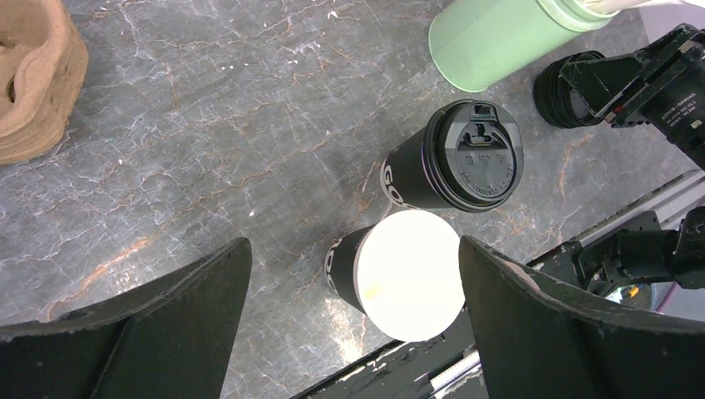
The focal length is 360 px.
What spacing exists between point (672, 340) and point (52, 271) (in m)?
0.330

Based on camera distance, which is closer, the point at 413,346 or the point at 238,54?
the point at 238,54

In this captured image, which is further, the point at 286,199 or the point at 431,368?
the point at 431,368

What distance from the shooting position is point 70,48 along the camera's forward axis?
0.210 m

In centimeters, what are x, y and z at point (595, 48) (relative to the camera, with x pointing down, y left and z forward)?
(-23.6, -36.8, 55.1)

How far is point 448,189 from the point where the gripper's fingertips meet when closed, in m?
0.138

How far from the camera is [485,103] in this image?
274mm

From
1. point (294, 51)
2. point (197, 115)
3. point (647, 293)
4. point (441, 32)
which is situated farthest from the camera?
point (647, 293)

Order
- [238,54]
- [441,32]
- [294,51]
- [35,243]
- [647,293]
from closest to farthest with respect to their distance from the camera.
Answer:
[35,243] < [238,54] < [294,51] < [441,32] < [647,293]

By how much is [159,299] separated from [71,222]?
240mm

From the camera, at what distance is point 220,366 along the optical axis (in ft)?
0.374

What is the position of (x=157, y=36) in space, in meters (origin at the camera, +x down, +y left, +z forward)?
(-0.137, 0.168, 0.298)

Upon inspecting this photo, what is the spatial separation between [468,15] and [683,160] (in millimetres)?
540

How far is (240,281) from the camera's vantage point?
0.134m

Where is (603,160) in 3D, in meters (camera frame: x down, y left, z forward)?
(-0.059, -0.362, 0.524)

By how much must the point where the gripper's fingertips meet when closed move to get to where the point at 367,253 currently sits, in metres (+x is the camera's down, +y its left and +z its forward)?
(0.016, -0.008, 0.082)

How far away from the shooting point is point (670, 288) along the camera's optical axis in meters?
0.547

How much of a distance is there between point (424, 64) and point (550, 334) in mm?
381

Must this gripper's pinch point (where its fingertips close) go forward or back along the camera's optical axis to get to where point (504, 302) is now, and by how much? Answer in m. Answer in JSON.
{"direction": "back", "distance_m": 0.047}

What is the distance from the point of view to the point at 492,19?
333mm

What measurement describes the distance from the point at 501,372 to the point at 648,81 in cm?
37.4

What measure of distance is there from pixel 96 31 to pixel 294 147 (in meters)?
0.178

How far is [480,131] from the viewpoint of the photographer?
0.276 m

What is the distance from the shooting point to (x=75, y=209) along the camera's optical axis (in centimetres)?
26.1

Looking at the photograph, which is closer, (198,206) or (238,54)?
(198,206)

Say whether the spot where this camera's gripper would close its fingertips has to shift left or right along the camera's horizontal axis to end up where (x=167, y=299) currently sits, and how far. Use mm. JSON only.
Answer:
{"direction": "left", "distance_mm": 43}

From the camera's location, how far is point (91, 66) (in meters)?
0.277
